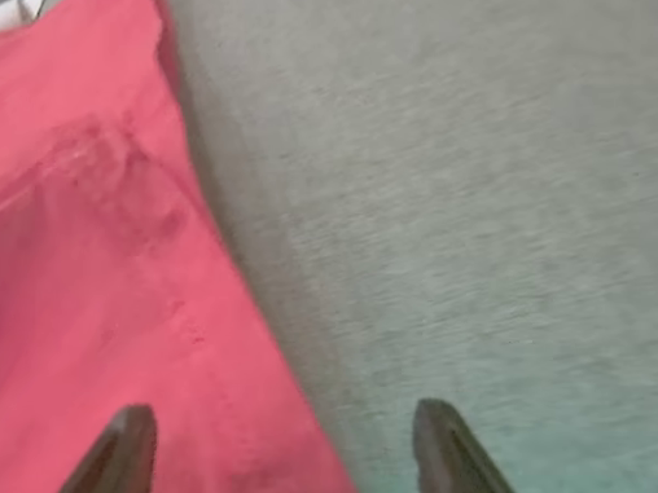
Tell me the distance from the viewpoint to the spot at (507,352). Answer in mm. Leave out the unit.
132
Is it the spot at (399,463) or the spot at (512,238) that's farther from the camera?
spot at (512,238)
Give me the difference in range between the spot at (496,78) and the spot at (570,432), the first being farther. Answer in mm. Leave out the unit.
65
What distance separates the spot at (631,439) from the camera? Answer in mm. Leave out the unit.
118
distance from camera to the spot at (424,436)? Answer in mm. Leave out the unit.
96
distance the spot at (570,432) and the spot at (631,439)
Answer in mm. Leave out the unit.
11
